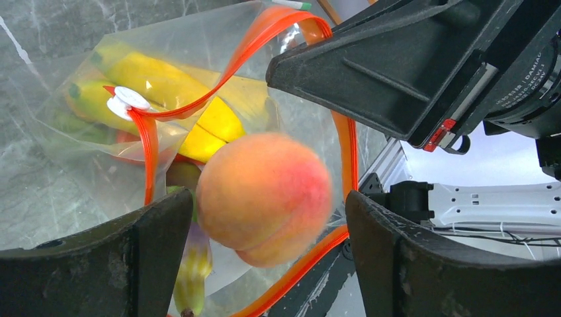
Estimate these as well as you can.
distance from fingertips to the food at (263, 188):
0.6 inches
